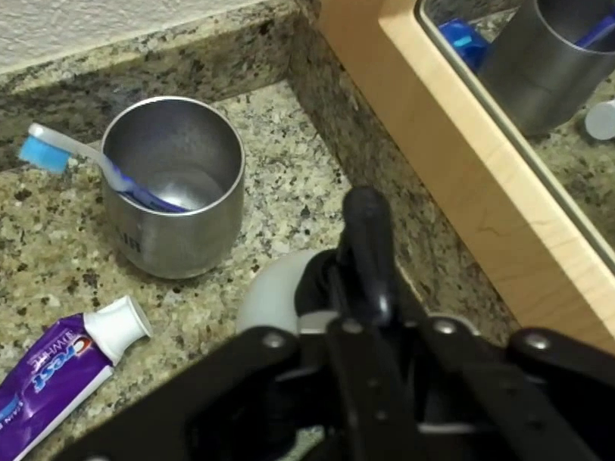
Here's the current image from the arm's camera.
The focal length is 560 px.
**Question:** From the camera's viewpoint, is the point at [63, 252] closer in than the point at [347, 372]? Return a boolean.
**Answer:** False

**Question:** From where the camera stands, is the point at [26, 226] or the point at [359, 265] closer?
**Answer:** The point at [359, 265]

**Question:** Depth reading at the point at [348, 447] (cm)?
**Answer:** 8.2 cm

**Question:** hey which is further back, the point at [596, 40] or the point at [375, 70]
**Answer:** The point at [596, 40]

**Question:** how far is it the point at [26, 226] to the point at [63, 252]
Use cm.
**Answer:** 3.3 cm

